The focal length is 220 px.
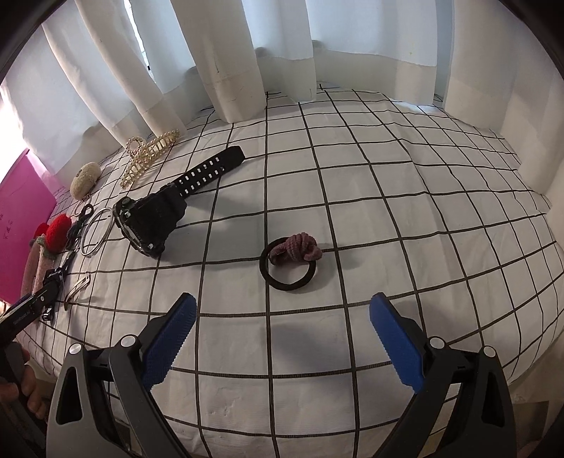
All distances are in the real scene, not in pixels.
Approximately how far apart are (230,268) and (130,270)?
0.104 meters

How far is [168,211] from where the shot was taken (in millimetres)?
139

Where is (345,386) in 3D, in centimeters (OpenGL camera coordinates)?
(3.4, -8.1, -9.6)

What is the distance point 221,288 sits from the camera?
14.0 centimetres

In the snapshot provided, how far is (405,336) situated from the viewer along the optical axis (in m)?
0.070

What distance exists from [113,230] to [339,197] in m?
0.243

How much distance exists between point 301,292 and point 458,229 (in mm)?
135

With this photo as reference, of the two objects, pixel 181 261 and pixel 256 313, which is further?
pixel 181 261

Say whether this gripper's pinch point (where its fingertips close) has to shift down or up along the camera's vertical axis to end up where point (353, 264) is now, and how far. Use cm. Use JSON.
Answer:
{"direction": "up", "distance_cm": 2.1}

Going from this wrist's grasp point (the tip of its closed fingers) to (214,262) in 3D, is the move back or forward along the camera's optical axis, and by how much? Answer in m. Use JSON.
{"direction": "forward", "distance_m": 0.022}

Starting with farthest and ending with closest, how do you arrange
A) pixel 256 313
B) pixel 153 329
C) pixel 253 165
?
pixel 253 165, pixel 256 313, pixel 153 329

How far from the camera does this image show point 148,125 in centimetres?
23.5

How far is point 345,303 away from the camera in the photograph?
0.401ft

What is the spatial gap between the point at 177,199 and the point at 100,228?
16.5cm

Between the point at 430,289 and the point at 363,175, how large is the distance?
0.354ft

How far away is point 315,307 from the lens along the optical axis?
12.5 cm

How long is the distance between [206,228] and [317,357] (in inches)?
5.00

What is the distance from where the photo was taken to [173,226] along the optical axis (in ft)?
0.473

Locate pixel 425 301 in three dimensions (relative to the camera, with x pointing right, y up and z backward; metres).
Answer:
(0.091, -0.039, -0.112)

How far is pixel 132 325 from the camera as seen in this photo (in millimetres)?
132

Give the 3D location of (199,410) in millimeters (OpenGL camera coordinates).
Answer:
(-52, -107, -96)

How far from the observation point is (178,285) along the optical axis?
0.146 metres

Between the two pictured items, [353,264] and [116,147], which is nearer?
[353,264]

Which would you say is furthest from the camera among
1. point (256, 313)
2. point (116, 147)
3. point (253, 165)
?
point (116, 147)

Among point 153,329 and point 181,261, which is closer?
point 153,329

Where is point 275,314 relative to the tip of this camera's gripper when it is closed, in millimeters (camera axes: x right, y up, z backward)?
(-6, -9, 3)

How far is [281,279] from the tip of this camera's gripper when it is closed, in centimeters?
1.4
